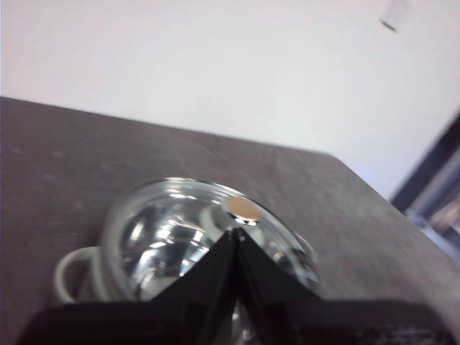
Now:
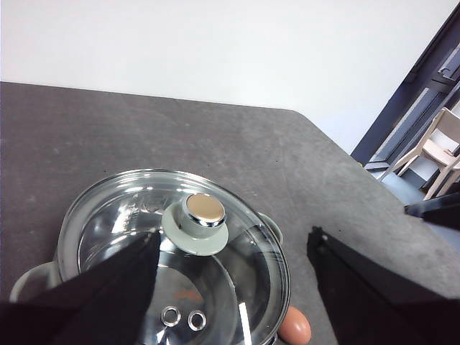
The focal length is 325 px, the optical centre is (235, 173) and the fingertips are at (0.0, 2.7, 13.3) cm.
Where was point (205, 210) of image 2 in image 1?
[243, 211]
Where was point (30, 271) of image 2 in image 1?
[75, 252]
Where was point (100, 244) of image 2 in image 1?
[141, 244]
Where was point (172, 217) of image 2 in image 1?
[210, 218]
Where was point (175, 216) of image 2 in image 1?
[212, 217]
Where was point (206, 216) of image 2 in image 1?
[243, 215]
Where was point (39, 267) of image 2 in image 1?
[83, 250]
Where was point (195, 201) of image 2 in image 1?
[233, 202]
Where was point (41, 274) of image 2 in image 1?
[85, 257]
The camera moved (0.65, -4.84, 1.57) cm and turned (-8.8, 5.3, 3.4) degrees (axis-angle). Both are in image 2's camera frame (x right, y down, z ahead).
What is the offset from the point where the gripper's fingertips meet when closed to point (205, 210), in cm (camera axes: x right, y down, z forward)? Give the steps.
Match in image 1: (243, 211)
Lens distortion: small
With the camera's turn undone = (243, 211) rotated by (8.8, -5.3, -3.4) degrees = (214, 161)
Disparity in y = 161 - 210 = -49 px
Pixels from centre = 161 - 173 = -12 px
Depth = (focal length * move down - pixels from centre * move ahead) / disparity = (325 * (-4.84) - (-12) * 1.57) / (-49) = (-1573 - (-18.84)) / (-49) = -1554.16 / (-49) = 31.7 cm
Right of the camera = (x - centre x) * depth / focal length = (205 - 235) * 31.7 / 325 = -2.9 cm
Down from the camera = (y - centre y) * depth / focal length = (210 - 173) * 31.7 / 325 = 3.6 cm
From the fingertips = (right, down, depth) - fingertips = (-2.9, 3.6, 31.7) - (0.0, 2.7, 13.3) = (-2.9, 0.9, 18.4) cm
Would closing now pinch that exact spot? no
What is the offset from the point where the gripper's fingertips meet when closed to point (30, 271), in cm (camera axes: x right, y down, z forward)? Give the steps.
Match in image 1: (75, 252)
Lens distortion: small
With the camera's turn undone = (75, 252) rotated by (8.8, -5.3, -3.4) degrees = (45, 214)
Disparity in y = 214 - 271 = -57 px
Pixels from centre = 214 - 173 = 41 px
Depth = (focal length * move down - pixels from centre * move ahead) / disparity = (325 * (-4.84) - 41 * 1.57) / (-57) = (-1573 - 64.37) / (-57) = -1637.37 / (-57) = 28.7 cm
Right of the camera = (x - centre x) * depth / focal length = (30 - 235) * 28.7 / 325 = -18.1 cm
Down from the camera = (y - centre y) * depth / focal length = (271 - 173) * 28.7 / 325 = 8.7 cm
From the fingertips = (right, down, depth) - fingertips = (-18.1, 8.7, 28.7) - (0.0, 2.7, 13.3) = (-18.1, 6.0, 15.4) cm
Would closing now pinch that exact spot? no
